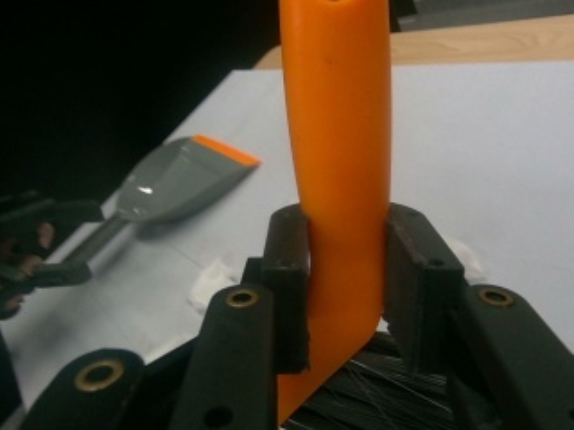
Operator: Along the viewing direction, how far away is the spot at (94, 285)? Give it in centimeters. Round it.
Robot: 46
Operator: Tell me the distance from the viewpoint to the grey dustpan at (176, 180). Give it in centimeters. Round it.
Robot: 52
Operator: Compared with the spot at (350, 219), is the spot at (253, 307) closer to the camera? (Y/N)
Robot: Y.
